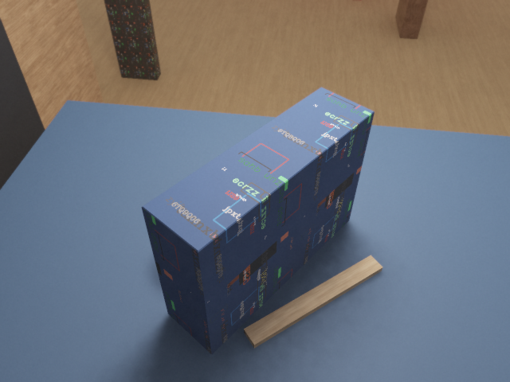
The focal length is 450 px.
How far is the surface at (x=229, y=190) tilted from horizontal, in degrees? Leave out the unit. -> 0
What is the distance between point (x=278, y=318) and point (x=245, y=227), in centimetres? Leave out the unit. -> 15.1
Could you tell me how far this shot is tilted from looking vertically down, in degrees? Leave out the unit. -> 45
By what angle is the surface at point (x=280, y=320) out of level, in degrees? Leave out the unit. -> 0
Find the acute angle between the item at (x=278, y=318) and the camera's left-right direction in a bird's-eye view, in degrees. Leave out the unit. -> 33
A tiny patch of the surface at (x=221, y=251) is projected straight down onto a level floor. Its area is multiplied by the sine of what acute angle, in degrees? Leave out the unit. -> 0
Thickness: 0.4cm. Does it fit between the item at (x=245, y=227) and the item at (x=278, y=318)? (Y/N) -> Y
